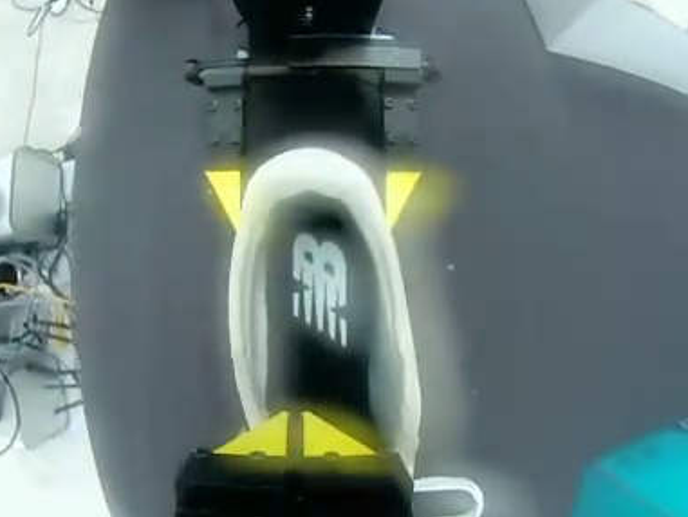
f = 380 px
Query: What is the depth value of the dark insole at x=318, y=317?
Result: 20.0 centimetres
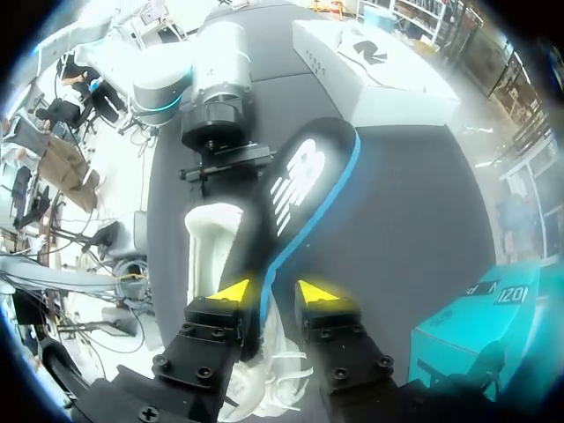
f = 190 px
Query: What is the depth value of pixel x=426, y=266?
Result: 20.9 centimetres
